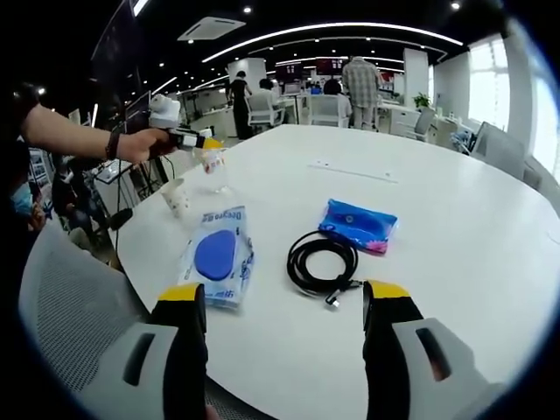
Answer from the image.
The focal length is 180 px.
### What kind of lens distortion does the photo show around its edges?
It has a curved, fisheye look with dark corners.

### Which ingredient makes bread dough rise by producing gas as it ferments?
Yeast

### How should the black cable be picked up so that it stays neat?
Grip several loops together and lift gently.

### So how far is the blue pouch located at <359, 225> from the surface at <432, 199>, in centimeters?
26.1

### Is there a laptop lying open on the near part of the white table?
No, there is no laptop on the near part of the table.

